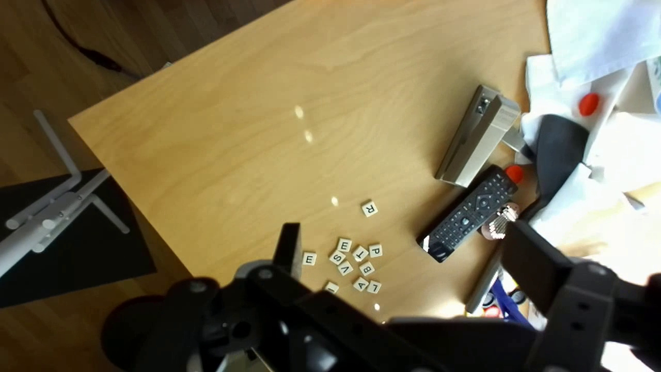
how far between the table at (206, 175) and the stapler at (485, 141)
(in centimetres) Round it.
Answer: 37 centimetres
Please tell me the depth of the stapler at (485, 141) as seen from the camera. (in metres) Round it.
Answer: 0.50 metres
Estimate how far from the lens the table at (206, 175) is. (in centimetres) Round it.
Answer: 49 centimetres
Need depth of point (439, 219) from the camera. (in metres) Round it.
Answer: 0.56 metres
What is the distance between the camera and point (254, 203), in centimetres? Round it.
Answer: 52 centimetres
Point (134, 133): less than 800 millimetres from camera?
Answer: yes
